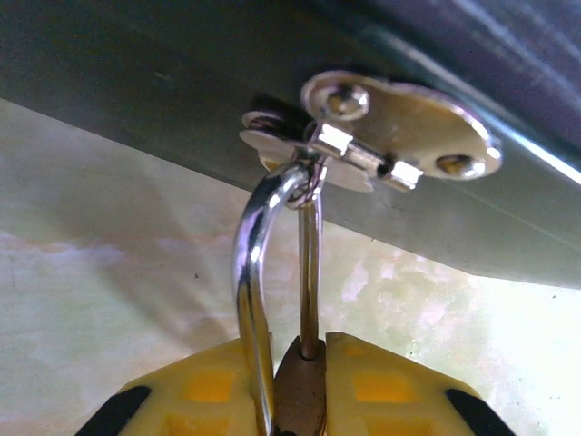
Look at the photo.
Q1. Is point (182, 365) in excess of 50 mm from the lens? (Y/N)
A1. Y

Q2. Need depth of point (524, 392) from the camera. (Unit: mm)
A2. Approx. 160 mm

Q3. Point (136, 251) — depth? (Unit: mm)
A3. Approx. 97 mm

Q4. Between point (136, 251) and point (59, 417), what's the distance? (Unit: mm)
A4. Approx. 45 mm

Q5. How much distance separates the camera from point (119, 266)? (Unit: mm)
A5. Approx. 95 mm

